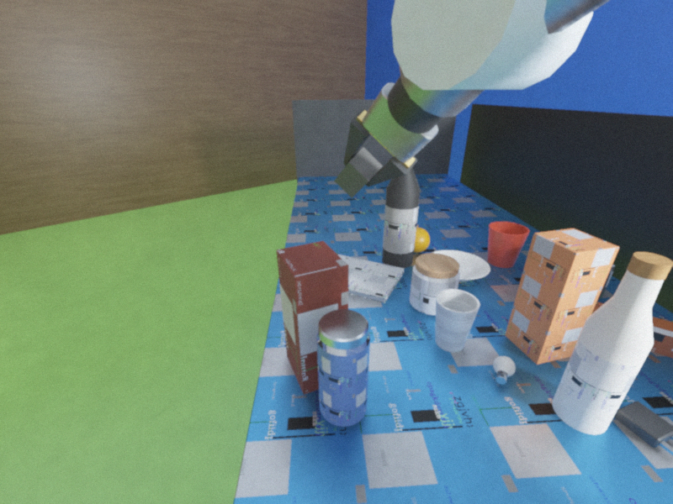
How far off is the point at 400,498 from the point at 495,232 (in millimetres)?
597

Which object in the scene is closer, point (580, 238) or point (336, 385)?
point (336, 385)

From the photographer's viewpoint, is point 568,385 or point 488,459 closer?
point 488,459

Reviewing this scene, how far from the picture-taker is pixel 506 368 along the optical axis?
467mm

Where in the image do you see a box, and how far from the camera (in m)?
(308, 301), 0.393 m

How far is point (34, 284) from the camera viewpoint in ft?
6.48

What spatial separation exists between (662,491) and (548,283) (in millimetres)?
246

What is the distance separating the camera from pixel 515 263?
802 millimetres

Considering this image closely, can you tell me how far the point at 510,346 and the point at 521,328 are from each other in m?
0.04

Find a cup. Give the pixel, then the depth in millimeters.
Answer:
[454, 322], 495 millimeters

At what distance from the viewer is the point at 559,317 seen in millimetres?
466

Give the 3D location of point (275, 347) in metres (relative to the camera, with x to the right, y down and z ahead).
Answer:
(-0.103, 0.161, 0.543)

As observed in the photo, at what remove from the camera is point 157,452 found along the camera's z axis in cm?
104.0

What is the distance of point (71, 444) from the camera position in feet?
3.49

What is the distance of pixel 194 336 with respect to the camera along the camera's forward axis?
153.7cm

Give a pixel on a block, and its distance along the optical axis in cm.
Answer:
[357, 172], 46.3 cm

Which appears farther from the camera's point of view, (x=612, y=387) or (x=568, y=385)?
(x=568, y=385)

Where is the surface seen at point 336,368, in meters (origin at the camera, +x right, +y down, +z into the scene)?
(0.000, 0.132, 0.364)

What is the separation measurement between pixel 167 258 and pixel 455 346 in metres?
2.24

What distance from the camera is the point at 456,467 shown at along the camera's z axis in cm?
36.7

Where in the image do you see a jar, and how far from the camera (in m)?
(343,366), 0.361 m
